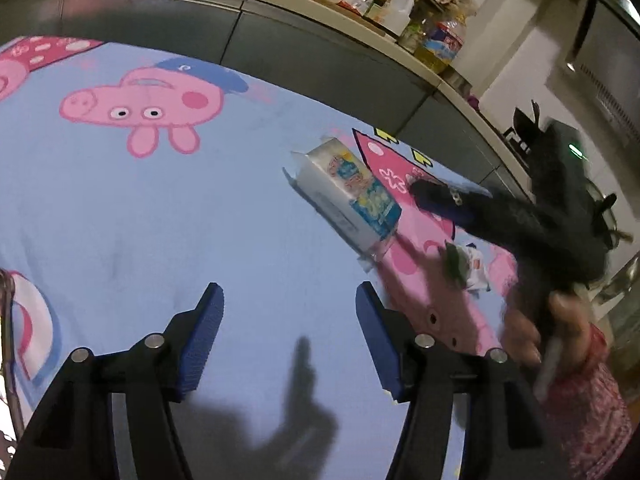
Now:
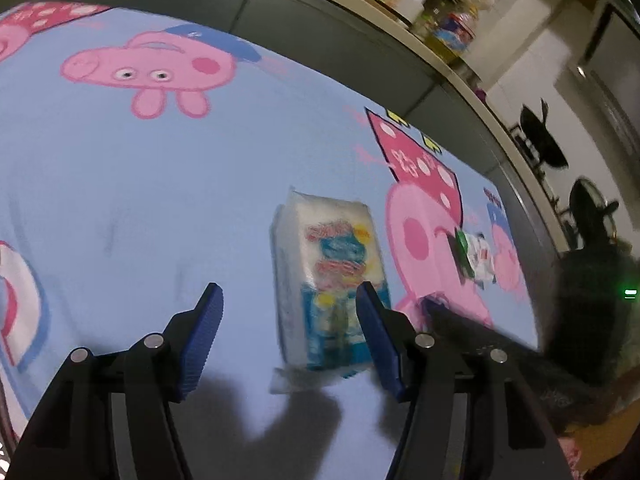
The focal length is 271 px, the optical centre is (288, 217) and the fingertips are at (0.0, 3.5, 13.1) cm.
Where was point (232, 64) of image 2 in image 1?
[220, 96]
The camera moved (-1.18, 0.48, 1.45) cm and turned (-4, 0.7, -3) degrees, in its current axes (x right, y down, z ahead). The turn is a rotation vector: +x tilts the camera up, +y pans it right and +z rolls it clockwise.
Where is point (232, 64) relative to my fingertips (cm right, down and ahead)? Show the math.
Same point in image 1: (220, 96)
Lens distortion: too large to triangulate
Estimated depth ≈ 25.9 cm
Right of the camera ≈ -6.2 cm
Down from the camera ≈ -16.8 cm
From the fingertips = (right, down, depth) − fingertips = (-6.2, -16.8, 25.9) − (0.0, 3.5, 13.1) = (-6.2, -20.3, 12.8) cm
Between the fingers? no
